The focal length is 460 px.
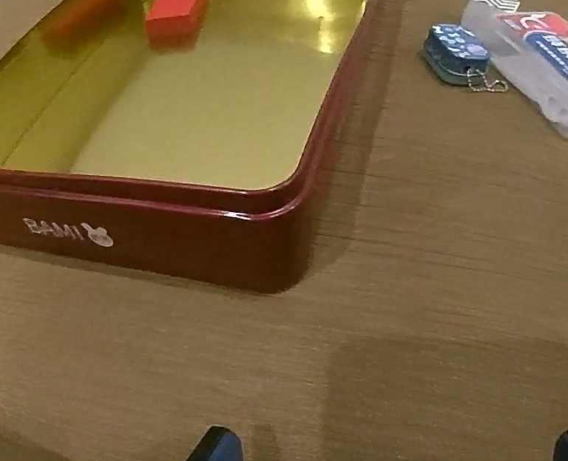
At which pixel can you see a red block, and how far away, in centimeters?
(178, 9), 25.6 centimeters

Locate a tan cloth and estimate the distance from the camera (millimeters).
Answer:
(476, 289), 154 millimeters

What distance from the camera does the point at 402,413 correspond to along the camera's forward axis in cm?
13.1

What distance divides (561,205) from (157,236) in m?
0.17

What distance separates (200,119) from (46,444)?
6.07 inches

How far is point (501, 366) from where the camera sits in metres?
0.14

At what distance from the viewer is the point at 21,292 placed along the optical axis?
0.549 feet

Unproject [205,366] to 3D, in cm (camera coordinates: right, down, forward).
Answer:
(-2.7, 4.4, 14.5)

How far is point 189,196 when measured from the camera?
0.13 metres

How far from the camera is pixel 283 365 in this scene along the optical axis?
0.14 meters

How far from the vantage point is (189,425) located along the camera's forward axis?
0.443 ft

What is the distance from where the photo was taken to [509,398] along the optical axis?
0.13 metres

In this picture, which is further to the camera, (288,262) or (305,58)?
(305,58)

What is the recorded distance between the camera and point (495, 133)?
0.659ft

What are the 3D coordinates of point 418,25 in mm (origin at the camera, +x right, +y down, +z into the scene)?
(76, -133, 259)

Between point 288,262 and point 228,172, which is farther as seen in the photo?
point 228,172

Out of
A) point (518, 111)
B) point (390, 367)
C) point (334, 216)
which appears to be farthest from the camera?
point (518, 111)

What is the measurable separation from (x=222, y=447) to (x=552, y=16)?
280 mm

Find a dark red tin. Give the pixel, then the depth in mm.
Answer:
(136, 223), 140 mm

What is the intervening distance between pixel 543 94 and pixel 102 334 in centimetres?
23.2

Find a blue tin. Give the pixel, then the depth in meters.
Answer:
(452, 51), 0.211 meters
